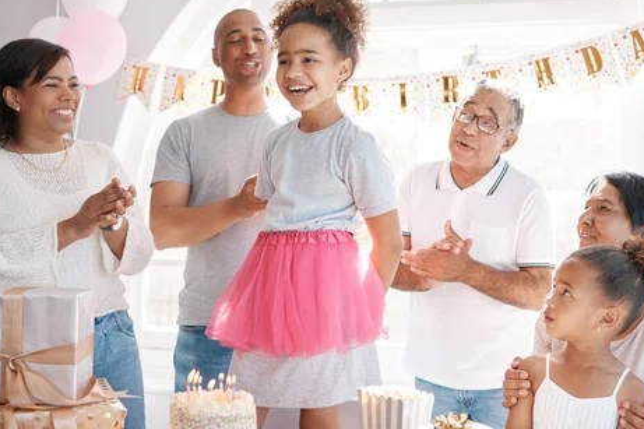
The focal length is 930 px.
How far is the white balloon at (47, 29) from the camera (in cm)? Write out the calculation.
Edges: (28, 33), (60, 41)
True span ~ 10.7 cm
Apparent span = sqrt((60 - 28)**2 + (41 - 33)**2) = 33 px
Distance from the camera = focal length * true span / apparent span = 930 * 10.7 / 33 = 301.5 cm
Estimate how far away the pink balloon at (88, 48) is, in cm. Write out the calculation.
Edges: (79, 11), (111, 76)
True span ~ 22.8 cm
Apparent span = sqrt((111 - 79)**2 + (76 - 11)**2) = 72 px
Distance from the camera = focal length * true span / apparent span = 930 * 22.8 / 72 = 294.5 cm
